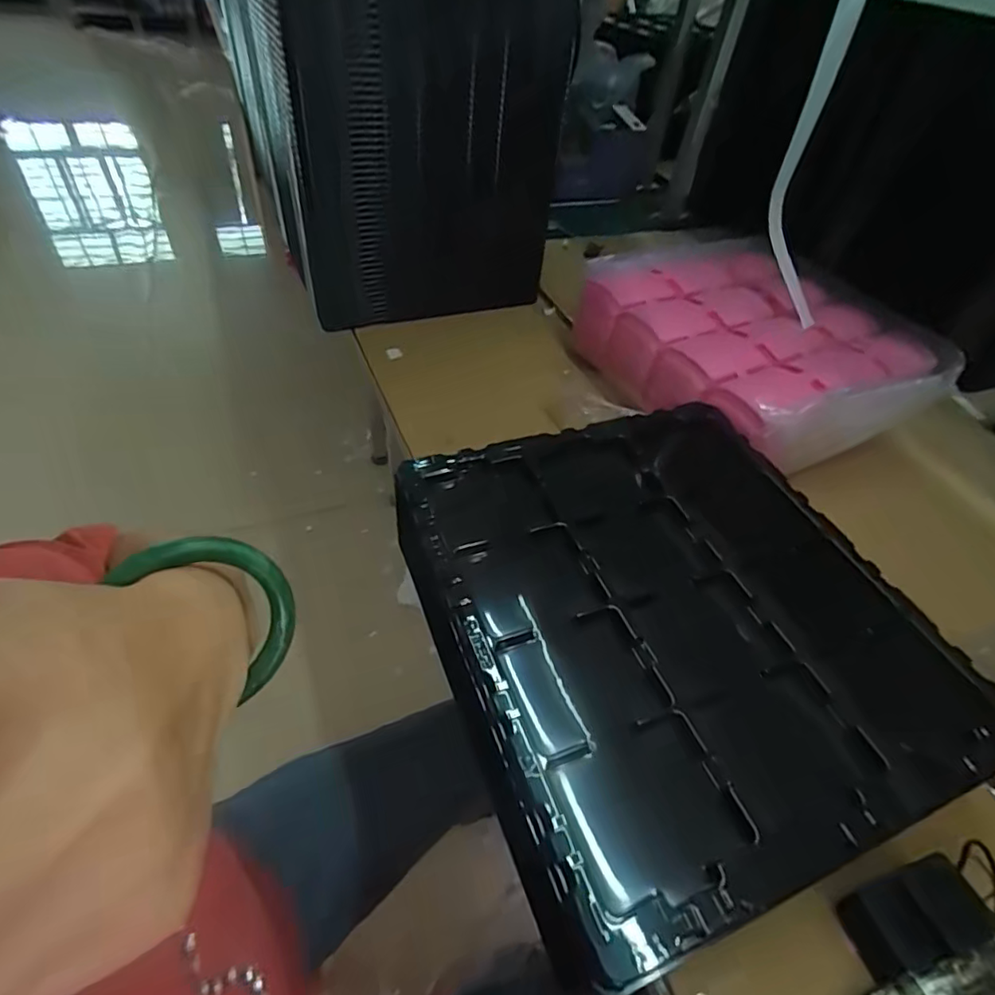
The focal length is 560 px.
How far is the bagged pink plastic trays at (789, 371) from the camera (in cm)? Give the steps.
Edge pixels: (591, 261), (924, 409)
Physical size ~ 45.4 cm
Size in the image = sqrt((924 - 591)**2 + (409 - 261)**2) = 364 px
Distance from the camera = focal length * physical size / size in the image = 560 * 45.4 / 364 = 69.8 cm
